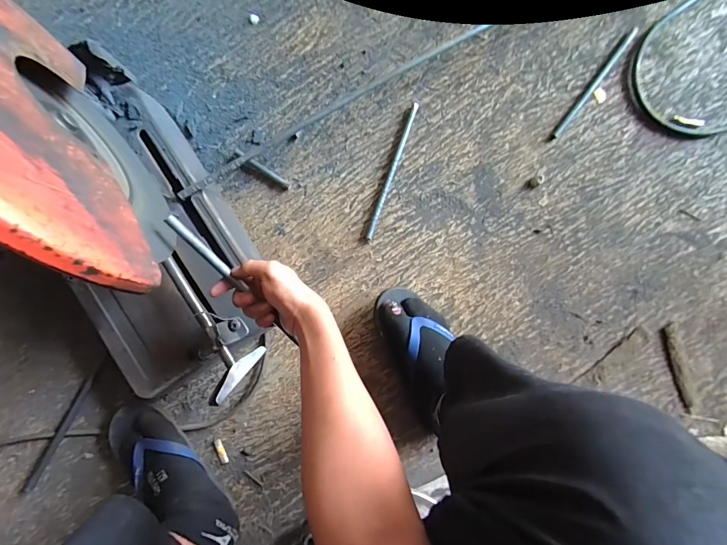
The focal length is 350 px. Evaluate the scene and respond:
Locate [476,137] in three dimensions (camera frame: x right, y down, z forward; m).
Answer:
(0.201, -0.239, 0.622)

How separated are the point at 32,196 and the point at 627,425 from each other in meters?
0.368

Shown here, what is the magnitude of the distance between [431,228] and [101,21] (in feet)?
2.292

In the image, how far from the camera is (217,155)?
62.0 cm

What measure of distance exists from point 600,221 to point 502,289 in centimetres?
20.8

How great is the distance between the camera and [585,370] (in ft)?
1.958

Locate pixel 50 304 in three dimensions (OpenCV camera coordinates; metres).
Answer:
(-0.531, 0.055, 0.598)

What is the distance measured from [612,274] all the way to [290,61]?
0.680m

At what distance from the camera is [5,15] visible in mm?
329

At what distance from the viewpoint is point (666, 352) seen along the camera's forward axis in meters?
0.593

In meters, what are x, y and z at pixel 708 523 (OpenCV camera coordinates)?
(0.134, 0.098, 0.136)

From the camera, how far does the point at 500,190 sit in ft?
2.034

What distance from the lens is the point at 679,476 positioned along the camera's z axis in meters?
0.149

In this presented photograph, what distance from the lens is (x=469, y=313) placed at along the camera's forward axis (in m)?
0.609

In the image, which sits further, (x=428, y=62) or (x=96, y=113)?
(x=428, y=62)

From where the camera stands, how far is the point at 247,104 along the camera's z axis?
0.626 metres

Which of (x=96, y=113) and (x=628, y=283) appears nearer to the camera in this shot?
(x=96, y=113)

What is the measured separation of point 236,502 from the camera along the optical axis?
1.934 ft

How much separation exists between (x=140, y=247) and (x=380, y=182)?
41.1cm

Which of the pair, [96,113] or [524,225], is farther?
[524,225]

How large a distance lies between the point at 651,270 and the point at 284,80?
2.377 ft
